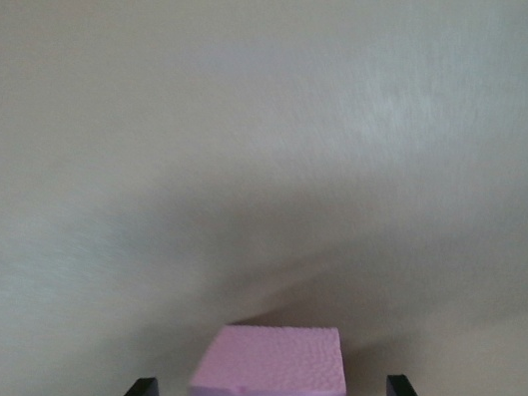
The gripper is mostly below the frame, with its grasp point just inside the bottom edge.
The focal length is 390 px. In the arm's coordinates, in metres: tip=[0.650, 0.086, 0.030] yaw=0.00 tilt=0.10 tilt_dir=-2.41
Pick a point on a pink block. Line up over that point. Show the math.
Pink block: at (267, 388)
Where the gripper would land: (274, 381)
Error right in the picture: about 0.001 m
Error up in the picture: about 0.012 m
Picture right, in the arm's axes = (cos(yaw), sin(yaw)) = (cos(0.00), sin(0.00)) = (1.000, 0.000)
Picture up, in the arm's axes = (-sin(yaw), cos(yaw)) = (0.000, 1.000)
Move = error right * picture right + error up * picture up = 0.001 * (1.000, 0.000) + 0.012 * (0.000, 1.000) = (0.001, 0.012) m
Goal = tip + move = (0.650, 0.086) + (0.001, 0.012) = (0.651, 0.098) m
Length of the move = sqrt(0.001^2 + 0.012^2) = 0.012 m
Lined up to begin with (within 0.02 m)? 0.012 < 0.02, so yes
